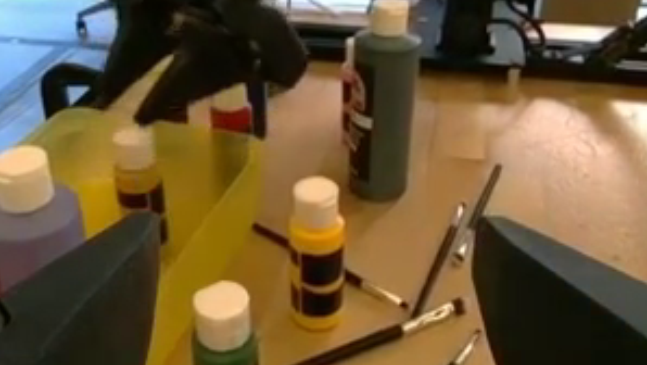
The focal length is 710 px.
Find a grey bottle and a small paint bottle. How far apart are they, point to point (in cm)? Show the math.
Grey bottle: at (385, 46), depth ≈ 51.8 cm
Small paint bottle: at (226, 342), depth ≈ 33.6 cm
Offset across the image ≈ 19.5 cm
Depth offset = 51.8 - 33.6 = 18.2 cm
Distance = √(offset across the image² + depth offset²) = √(19.5² + 18.2²) = 26.7 cm
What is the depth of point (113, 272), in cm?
8.3
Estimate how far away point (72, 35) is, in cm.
323.3
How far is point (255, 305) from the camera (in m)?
0.48
